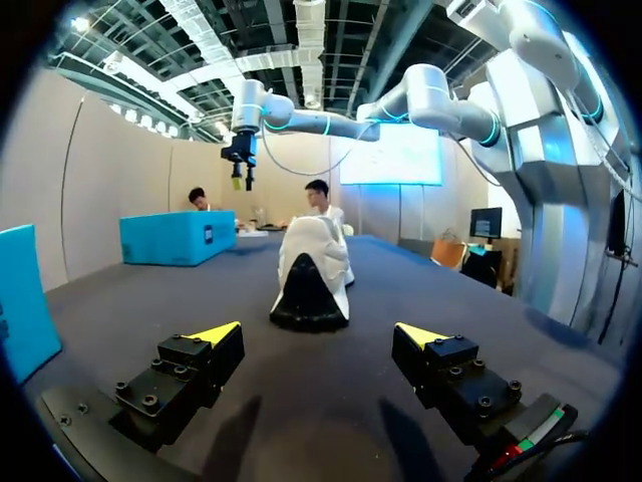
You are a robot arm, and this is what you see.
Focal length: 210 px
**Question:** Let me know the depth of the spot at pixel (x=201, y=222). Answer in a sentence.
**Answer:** Its depth is about 0.51 metres.

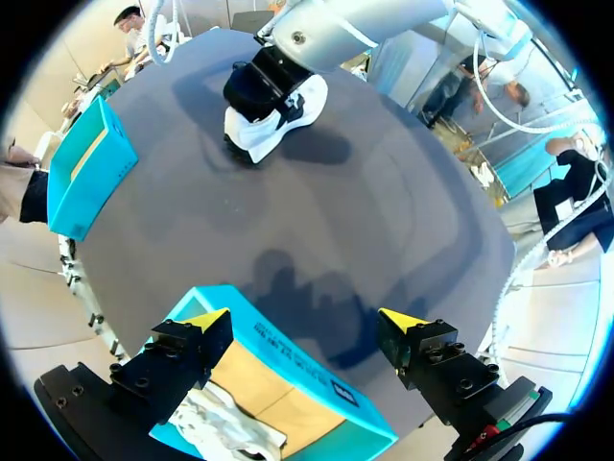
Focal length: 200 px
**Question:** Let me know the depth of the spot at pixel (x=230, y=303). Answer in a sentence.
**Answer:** Its depth is about 0.25 metres.

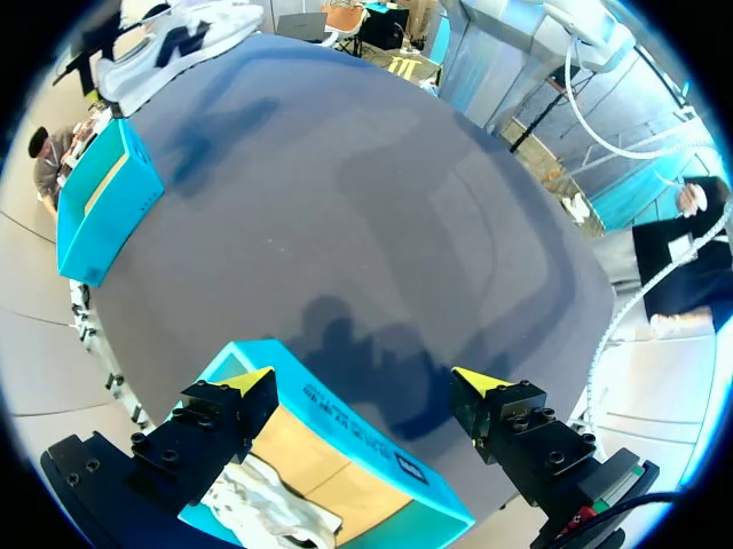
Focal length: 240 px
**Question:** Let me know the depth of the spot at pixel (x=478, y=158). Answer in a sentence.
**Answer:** Its depth is about 0.44 metres.

